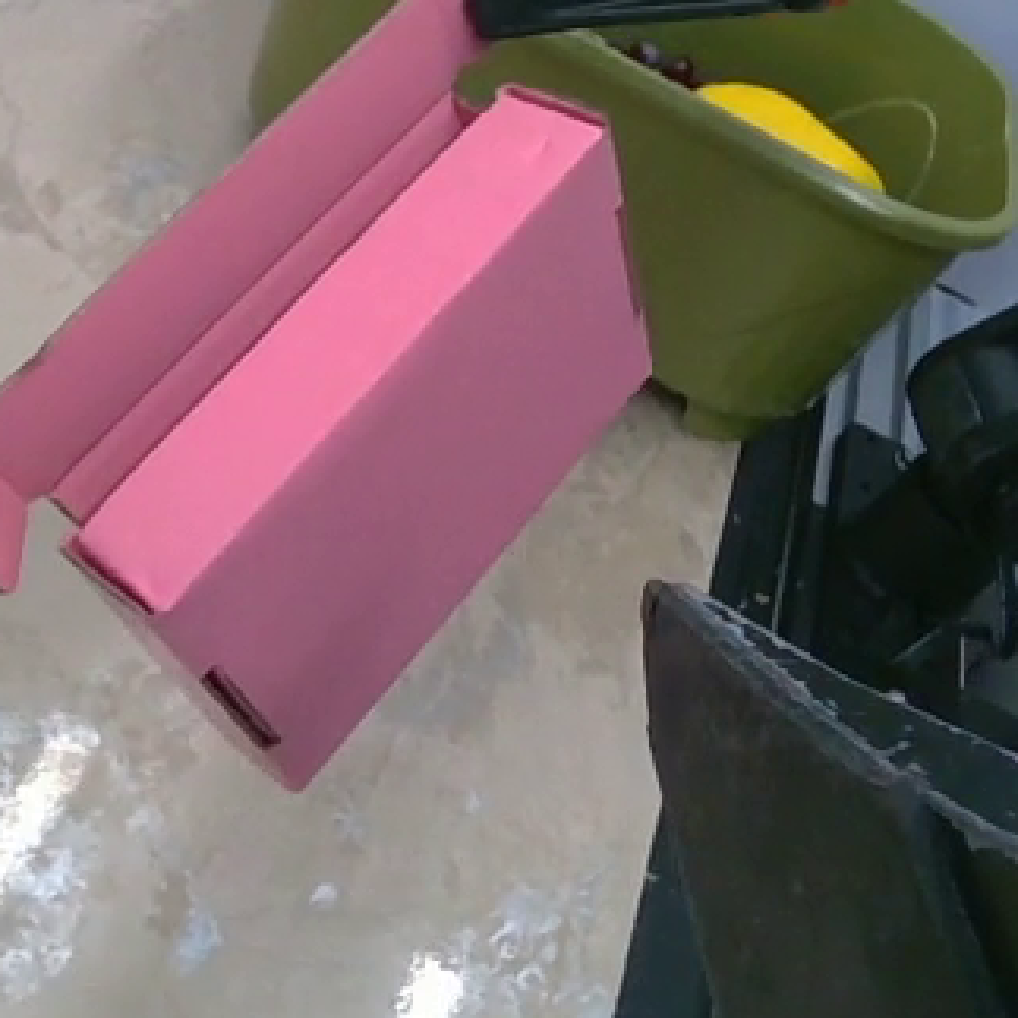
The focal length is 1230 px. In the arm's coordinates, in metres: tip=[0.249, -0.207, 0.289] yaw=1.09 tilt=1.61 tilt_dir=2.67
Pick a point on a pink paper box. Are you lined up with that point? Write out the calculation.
Pink paper box: at (300, 423)
Where the gripper would land if lowered straight down: below the image
Error right in the image ~ 0.010 m
Error up in the image ~ 0.059 m
Image right, in the arm's axes = (cos(yaw), sin(yaw)) = (cos(1.09), sin(1.09)) = (0.462, 0.887)
Image up, in the arm's axes = (-sin(yaw), cos(yaw)) = (-0.887, 0.462)
Move = error right * image right + error up * image up = 0.010 * (0.462, 0.887) + 0.059 * (-0.887, 0.462) = (-0.048, 0.036) m
Goal = tip + move = (0.249, -0.207) + (-0.048, 0.036) = (0.201, -0.171) m
Length of the move = sqrt((-0.048)**2 + 0.036**2) = 0.060 m
Lined up (within 0.02 m)? 0.060 >= 0.02, so no
